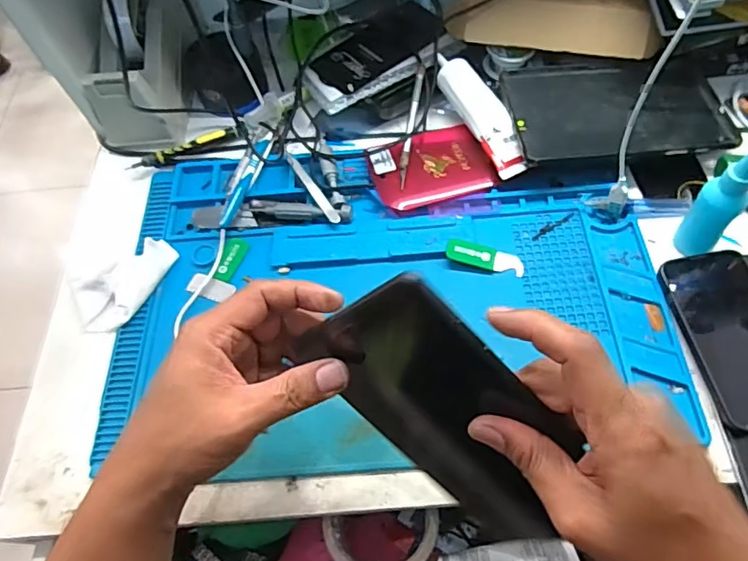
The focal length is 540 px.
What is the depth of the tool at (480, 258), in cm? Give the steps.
Edges: (445, 248), (524, 267)
True span across the line of sight ≈ 7.4 cm
Span in pixels = √((524 - 445)² + (267 - 248)²) = 81 px
Distance = focal length × true span / span in pixels = 540 × 7.4 / 81 = 49.3 cm
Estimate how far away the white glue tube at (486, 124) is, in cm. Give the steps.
Edges: (439, 54), (520, 173)
True span across the line of sight ≈ 14.6 cm
Span in pixels = √((520 - 439)² + (173 - 54)²) = 144 px
Distance = focal length × true span / span in pixels = 540 × 14.6 / 144 = 54.8 cm
